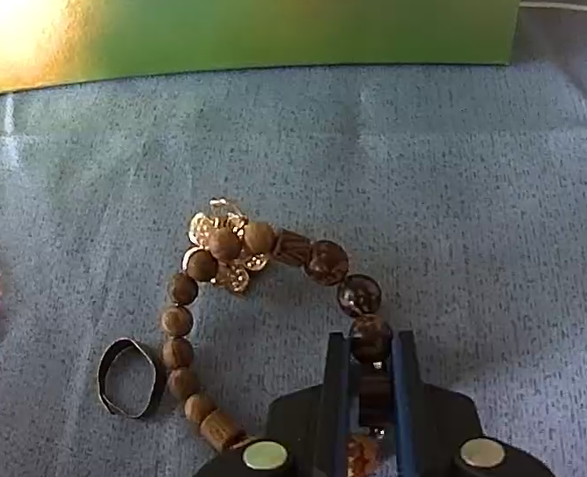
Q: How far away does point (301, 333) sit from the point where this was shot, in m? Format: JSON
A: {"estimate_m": 0.137}
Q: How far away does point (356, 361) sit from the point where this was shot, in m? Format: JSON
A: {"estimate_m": 0.124}
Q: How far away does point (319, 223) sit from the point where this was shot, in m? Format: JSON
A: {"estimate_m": 0.153}
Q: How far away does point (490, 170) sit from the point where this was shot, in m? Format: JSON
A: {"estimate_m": 0.153}
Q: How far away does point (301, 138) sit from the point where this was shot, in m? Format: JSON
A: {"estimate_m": 0.171}
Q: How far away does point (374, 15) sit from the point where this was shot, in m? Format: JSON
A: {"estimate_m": 0.163}
